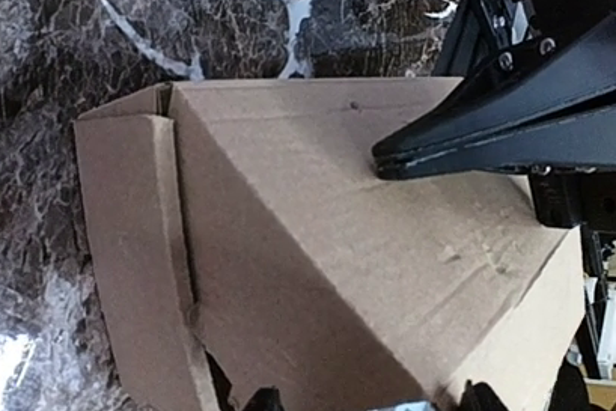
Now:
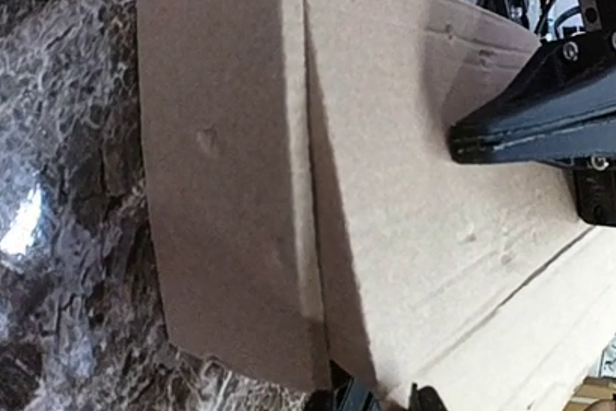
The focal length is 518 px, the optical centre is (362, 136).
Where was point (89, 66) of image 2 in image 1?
[55, 160]
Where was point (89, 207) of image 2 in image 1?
[67, 264]
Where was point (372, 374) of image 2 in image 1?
moved
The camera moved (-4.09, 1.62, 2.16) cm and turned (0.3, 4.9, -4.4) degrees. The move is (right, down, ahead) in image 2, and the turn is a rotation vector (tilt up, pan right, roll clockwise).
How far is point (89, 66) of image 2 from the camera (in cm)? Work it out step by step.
Match in image 1: (55, 160)
Lens distortion: too large to triangulate
Depth ~ 10.6 cm
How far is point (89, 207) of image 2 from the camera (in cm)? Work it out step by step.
Match in image 1: (67, 264)
Lens distortion: too large to triangulate
Depth ~ 10.7 cm
